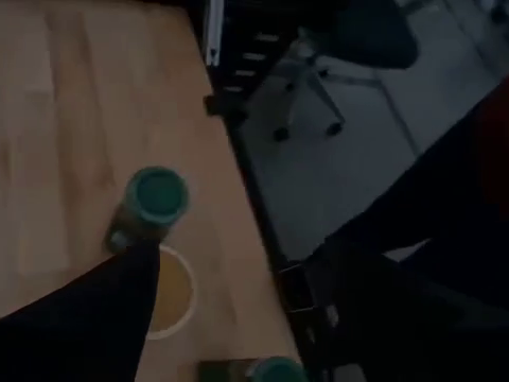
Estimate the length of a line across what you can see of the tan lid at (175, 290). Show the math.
Physical size ≈ 4.9 cm
Opposite edges: (169, 334), (181, 254)
Apparent size = sqrt((181 - 169)^2 + (334 - 254)^2) = 81 px
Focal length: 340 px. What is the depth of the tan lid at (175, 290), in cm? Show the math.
Depth = focal length * physical size / apparent size = 340 * 4.9 / 81 = 20.6 cm
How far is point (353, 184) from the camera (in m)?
1.824
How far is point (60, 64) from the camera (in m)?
0.388
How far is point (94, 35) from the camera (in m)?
0.425
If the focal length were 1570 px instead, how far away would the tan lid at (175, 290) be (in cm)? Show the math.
Depth = focal length * physical size / apparent size = 1570 * 4.9 / 81 = 95.0 cm
